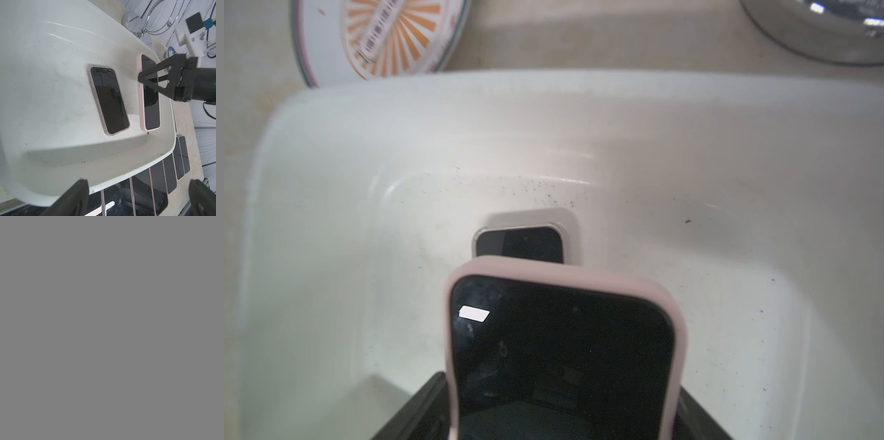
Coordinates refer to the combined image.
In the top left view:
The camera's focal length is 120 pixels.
I want to know how far the box floor at [33, 93] is from the camera. No need to be exact. 0.21m.
Check whether the distance from the camera to the surface at [186, 66] exceeds 0.3m. (Y/N) N.
please estimate depth for the pink-cased phone at [150, 112]
No need to be exact. 0.24m.
What is the distance between the camera and the surface at [24, 95]? No need to be exact. 0.21m.
Is the surface at [82, 45] further back in the scene than the surface at [144, 97]? (Y/N) Y.
